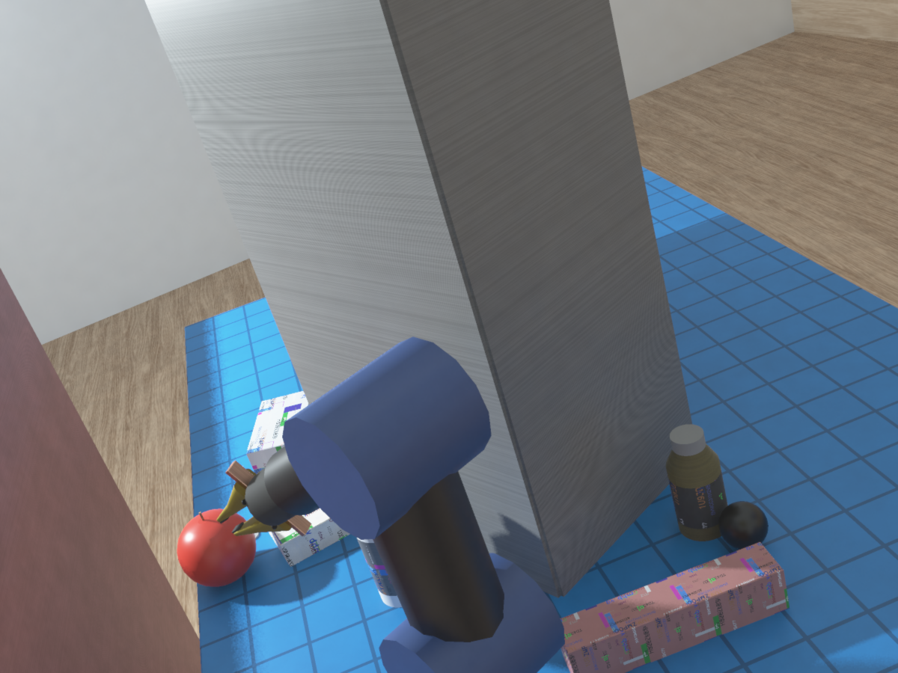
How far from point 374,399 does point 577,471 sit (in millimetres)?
378

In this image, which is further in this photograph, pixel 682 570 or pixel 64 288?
pixel 64 288

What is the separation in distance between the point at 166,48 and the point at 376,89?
271 millimetres

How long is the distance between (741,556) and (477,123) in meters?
0.42

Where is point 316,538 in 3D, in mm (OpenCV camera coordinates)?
(-140, 214, 1055)

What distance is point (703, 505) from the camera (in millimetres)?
896

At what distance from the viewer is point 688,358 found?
119.2 centimetres

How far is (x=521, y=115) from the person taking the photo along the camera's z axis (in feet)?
2.52

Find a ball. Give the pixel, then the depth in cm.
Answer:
(743, 524), 86.9 cm

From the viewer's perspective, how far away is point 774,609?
81.7cm

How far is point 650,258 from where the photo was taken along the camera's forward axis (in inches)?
36.12

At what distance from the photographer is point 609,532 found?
93.9 cm

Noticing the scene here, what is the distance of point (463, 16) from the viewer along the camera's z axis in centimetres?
71.0

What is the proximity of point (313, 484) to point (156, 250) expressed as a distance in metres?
3.82

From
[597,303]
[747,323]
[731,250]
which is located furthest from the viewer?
[731,250]

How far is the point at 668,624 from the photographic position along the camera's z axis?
2.617ft

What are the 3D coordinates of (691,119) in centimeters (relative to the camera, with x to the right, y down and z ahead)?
(106.4, -95.3, 435.9)

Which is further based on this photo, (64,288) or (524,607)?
(64,288)
